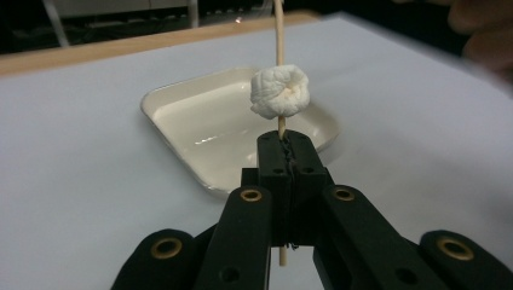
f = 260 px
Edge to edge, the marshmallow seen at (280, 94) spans 25 mm.
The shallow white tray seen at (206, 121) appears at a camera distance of 259 mm.
